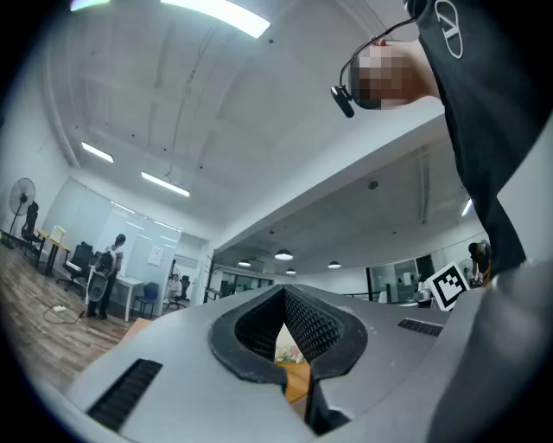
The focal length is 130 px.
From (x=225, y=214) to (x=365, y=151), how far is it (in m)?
4.48

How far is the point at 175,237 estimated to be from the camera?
3196mm

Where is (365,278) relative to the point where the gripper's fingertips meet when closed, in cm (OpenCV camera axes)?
(447.4, 293.7, 580.0)

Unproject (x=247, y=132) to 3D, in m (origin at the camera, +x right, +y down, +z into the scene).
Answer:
(-0.700, -1.860, 2.389)

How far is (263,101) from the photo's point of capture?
1.85 meters

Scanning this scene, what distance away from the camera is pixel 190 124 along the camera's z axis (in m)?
2.08

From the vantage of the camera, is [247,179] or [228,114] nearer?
[228,114]

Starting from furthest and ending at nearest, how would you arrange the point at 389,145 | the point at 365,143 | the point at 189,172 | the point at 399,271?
the point at 399,271 → the point at 189,172 → the point at 365,143 → the point at 389,145

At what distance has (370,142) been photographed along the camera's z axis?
948mm

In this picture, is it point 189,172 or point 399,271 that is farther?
point 399,271

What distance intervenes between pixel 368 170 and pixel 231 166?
122.71 inches

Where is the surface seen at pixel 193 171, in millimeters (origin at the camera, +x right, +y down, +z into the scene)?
(-2526, -1437, 3221)

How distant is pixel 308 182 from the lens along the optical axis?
4.667 ft

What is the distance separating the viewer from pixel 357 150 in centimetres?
103.4

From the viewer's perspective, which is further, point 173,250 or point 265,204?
point 173,250

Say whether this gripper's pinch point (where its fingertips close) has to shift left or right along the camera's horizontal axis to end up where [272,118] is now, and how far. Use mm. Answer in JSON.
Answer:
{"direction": "left", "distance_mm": 169}

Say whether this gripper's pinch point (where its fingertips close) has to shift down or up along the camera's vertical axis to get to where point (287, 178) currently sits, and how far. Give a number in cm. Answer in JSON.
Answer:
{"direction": "up", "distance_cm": 68.0}

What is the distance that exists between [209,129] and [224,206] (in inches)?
105.33

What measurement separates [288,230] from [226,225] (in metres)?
2.14

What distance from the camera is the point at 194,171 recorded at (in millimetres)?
3220

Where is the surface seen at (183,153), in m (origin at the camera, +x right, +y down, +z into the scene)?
(-2.502, -1.751, 2.687)

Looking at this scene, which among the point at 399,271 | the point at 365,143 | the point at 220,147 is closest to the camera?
the point at 365,143

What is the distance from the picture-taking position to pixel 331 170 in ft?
3.96

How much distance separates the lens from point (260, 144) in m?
2.63

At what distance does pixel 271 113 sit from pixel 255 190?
158.7 centimetres

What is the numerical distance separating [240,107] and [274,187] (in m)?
1.70

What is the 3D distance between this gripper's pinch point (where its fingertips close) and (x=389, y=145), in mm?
1334
